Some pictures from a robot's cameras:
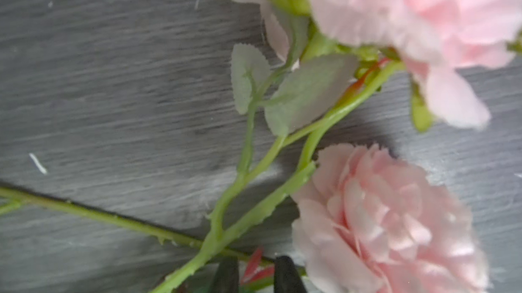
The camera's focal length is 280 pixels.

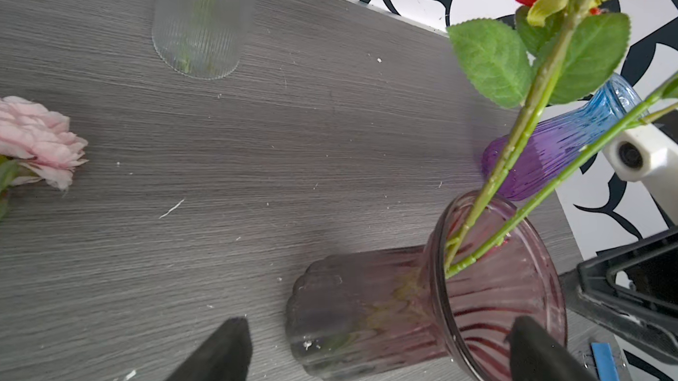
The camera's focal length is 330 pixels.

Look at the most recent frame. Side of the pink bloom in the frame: left.
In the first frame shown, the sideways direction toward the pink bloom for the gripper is right.
